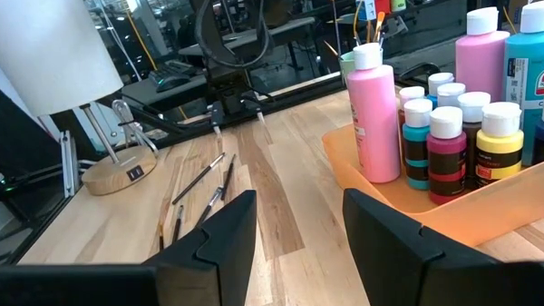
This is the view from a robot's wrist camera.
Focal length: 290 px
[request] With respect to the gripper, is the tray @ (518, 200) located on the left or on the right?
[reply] Right.
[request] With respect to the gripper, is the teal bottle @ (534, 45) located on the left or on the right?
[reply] Right.
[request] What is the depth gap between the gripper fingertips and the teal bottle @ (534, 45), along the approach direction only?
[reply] Approx. 18.8 cm.
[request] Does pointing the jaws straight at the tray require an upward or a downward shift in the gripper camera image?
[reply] Down.
